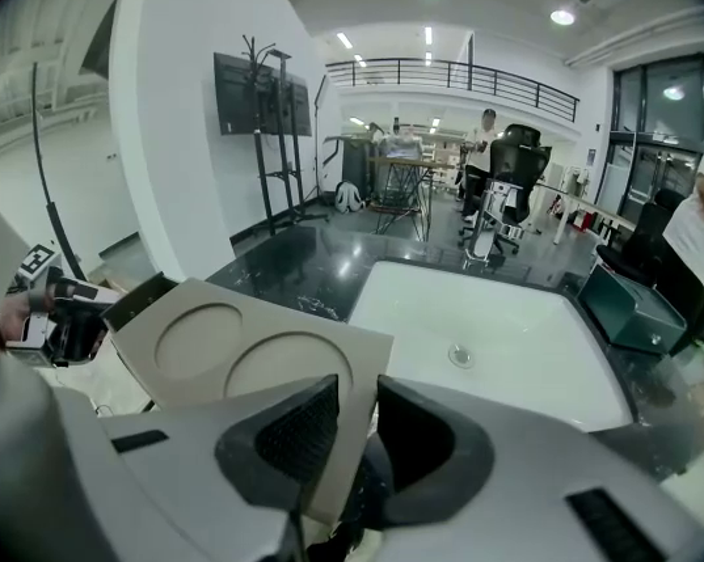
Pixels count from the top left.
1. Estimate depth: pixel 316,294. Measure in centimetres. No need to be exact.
30 centimetres
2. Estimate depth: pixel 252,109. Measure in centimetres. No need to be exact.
114 centimetres
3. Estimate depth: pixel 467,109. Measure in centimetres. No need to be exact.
371 centimetres
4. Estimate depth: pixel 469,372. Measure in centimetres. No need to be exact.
21 centimetres
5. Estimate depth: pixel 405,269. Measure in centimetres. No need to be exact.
37 centimetres
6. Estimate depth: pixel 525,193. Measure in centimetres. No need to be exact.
121 centimetres
